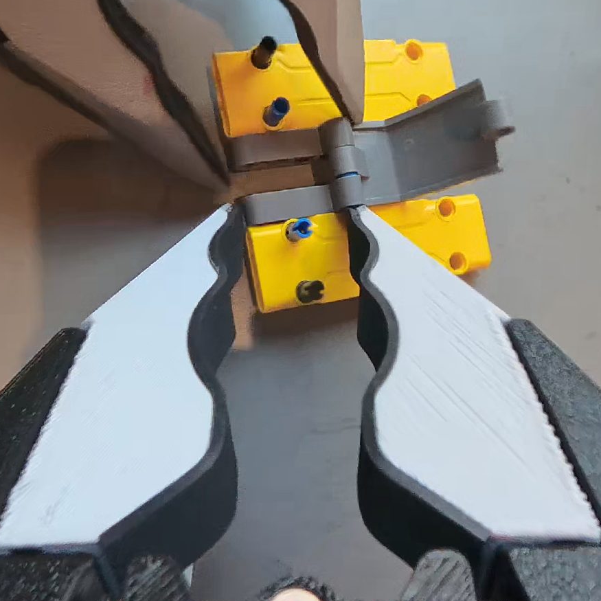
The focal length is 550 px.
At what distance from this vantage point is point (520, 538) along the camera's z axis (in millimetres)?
65

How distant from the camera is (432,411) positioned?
0.261 feet

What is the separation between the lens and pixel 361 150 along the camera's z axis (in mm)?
153

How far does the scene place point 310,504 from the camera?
161 mm

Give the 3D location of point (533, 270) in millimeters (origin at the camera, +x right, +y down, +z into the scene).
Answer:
(75, -10, 177)

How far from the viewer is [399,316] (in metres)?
0.098

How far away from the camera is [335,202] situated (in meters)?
0.149

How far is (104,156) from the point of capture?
0.155 meters

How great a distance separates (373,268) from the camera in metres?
0.111

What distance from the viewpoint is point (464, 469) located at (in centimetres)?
7.2

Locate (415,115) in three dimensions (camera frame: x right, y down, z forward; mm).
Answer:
(32, -52, 150)

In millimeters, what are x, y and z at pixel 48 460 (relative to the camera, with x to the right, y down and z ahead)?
(-32, 20, 72)
